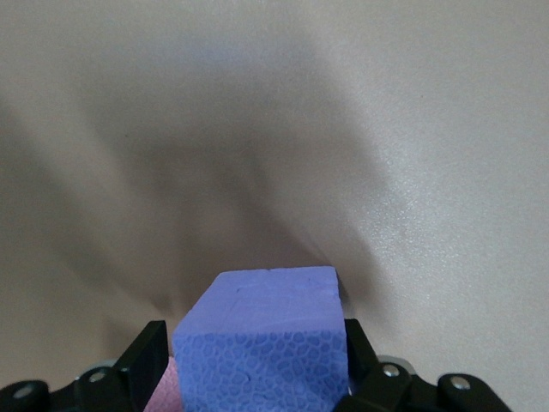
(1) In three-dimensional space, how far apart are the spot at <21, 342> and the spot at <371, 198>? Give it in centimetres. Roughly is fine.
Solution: 21
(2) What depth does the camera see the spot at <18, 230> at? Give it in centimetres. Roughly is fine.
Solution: 18
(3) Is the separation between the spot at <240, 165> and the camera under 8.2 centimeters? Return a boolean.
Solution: false
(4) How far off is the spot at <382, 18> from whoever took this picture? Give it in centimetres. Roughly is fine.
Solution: 14
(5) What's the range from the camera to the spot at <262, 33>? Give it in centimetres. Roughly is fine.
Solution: 15
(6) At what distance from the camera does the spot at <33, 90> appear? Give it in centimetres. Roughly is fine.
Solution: 17
